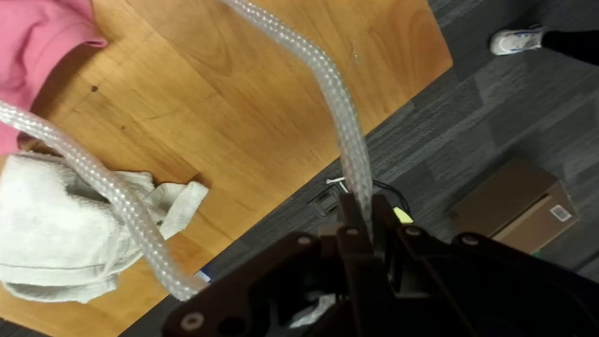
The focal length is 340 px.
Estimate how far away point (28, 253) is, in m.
0.311
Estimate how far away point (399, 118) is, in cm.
143.9
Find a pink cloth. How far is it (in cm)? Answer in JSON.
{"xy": [47, 26], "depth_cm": 26.8}
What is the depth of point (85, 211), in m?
0.309
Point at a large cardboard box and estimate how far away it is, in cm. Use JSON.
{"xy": [516, 209], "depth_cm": 161.5}
